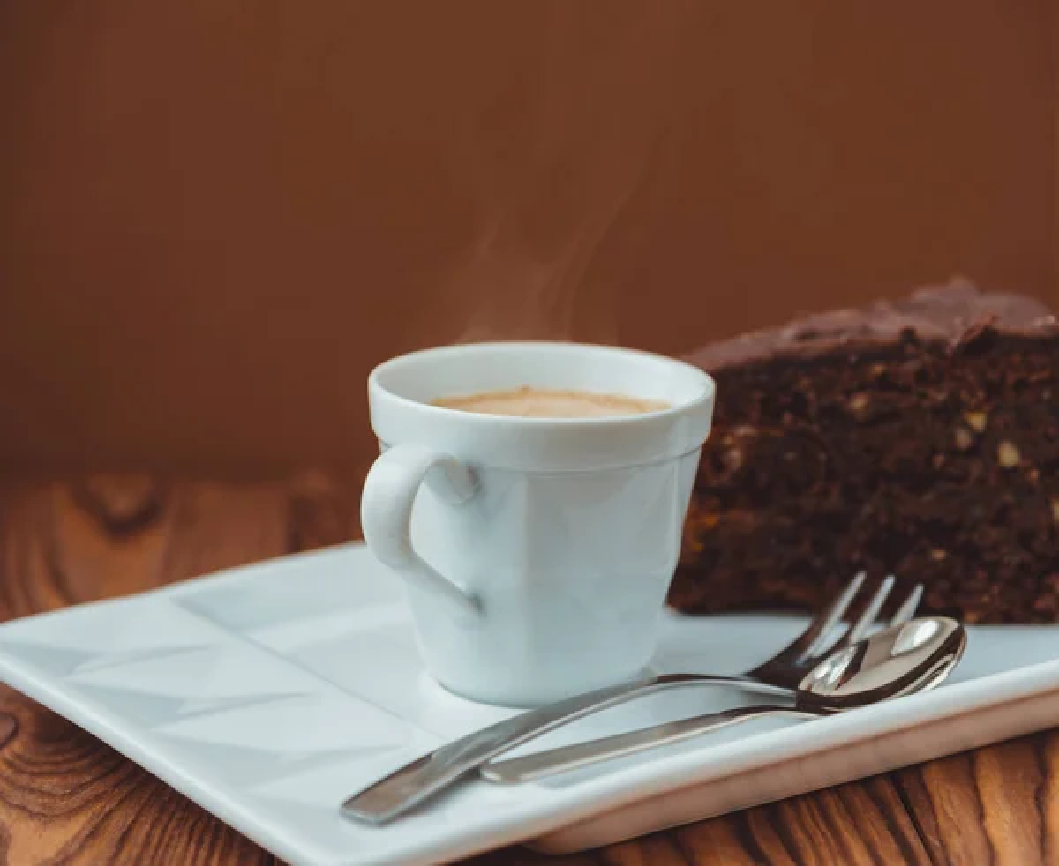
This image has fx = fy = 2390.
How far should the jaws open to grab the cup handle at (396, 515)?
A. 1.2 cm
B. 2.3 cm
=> B
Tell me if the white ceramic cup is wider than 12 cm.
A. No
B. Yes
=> A
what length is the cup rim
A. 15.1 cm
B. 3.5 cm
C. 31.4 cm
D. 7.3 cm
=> D
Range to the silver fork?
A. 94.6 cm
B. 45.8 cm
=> B
